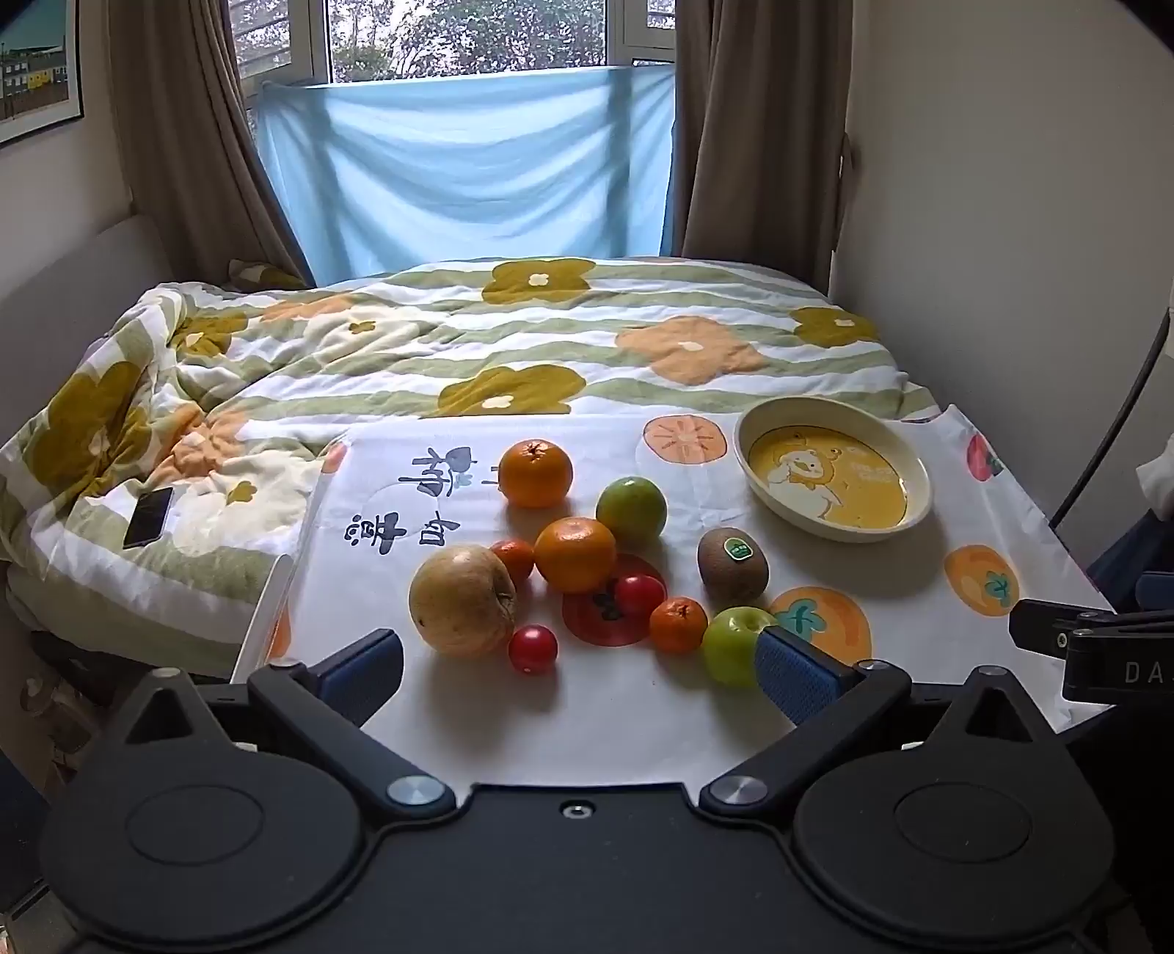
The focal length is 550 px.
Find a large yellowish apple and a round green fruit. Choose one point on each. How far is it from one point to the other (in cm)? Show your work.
Large yellowish apple: pixel (462, 597), depth ≈ 31.8 cm
Round green fruit: pixel (633, 508), depth ≈ 40.2 cm
Difference in the image plane ≈ 12.2 cm
Depth difference = 40.2 − 31.8 = 8.4 cm
Total distance = √(difference in the image plane² + depth difference²) = √(12.2² + 8.4²) = 14.8 cm
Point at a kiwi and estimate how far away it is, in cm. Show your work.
Position in the image: (731, 564)
Edges: (701, 575), (764, 554)
Apparent span = √((764 − 701)² + (575 − 554)²) = 66 px
Physical span ≈ 4.8 cm
Distance = focal length × physical span ÷ apparent span = 550 × 4.8 ÷ 66 = 40.0 cm
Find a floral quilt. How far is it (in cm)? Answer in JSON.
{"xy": [218, 395], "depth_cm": 95.7}
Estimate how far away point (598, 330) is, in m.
1.094
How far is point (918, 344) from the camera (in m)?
1.137
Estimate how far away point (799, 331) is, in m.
1.124
